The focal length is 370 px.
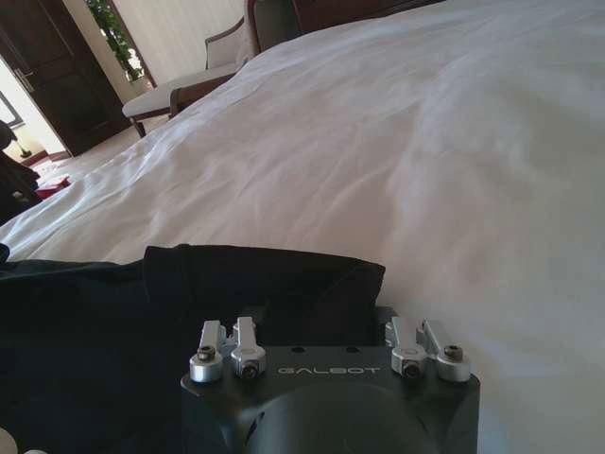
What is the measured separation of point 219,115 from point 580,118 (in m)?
0.539

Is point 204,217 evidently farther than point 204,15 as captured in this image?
No

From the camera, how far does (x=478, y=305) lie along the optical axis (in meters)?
0.192

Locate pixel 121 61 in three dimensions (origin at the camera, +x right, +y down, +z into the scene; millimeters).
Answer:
(-2223, -2131, 4620)

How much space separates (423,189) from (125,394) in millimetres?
245

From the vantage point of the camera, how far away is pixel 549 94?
1.050ft

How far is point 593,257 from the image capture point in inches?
7.40

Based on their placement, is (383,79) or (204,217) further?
(383,79)

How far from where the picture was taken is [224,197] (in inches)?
15.47

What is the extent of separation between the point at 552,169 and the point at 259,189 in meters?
0.247

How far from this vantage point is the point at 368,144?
0.374 metres

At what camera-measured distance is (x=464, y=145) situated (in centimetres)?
30.6

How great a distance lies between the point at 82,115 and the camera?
4.289 meters

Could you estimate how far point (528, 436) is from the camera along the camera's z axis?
0.142 m

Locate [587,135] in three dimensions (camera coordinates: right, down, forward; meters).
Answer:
(0.208, -0.068, 0.263)

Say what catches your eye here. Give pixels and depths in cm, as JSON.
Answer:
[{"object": "bunched black fabric", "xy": [265, 273], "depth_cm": 21.3}]

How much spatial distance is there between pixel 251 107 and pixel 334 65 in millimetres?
181

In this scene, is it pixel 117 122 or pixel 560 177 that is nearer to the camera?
pixel 560 177
